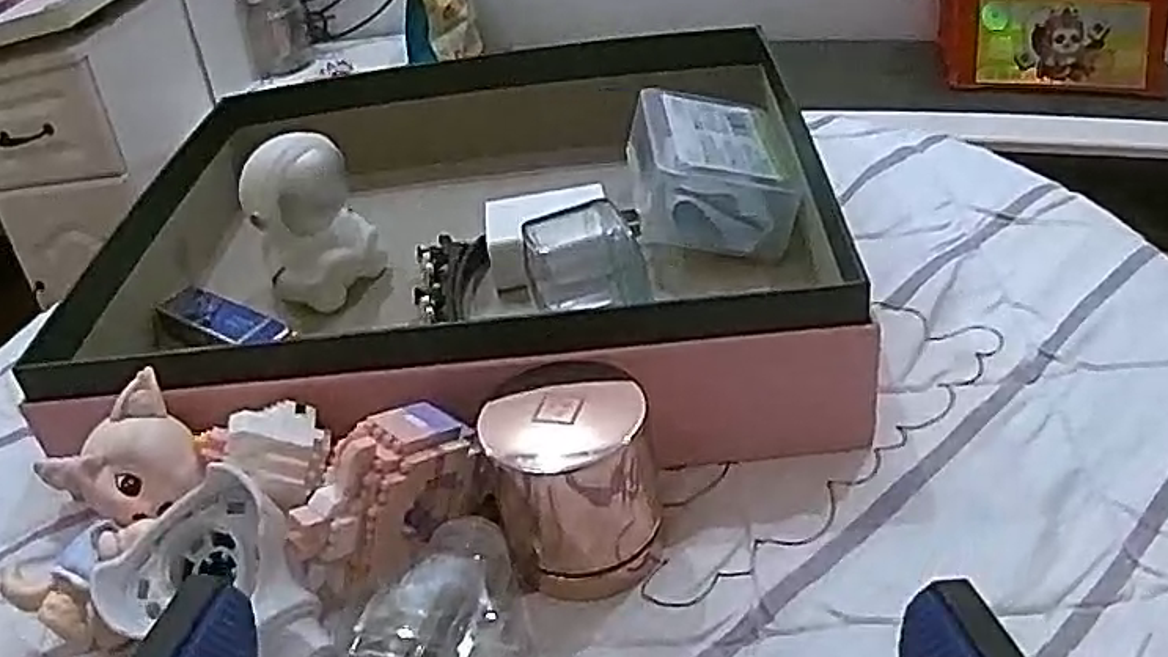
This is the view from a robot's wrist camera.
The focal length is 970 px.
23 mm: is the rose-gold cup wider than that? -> yep
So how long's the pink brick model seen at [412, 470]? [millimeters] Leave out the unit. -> 58
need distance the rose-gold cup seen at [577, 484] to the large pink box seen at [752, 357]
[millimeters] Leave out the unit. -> 68
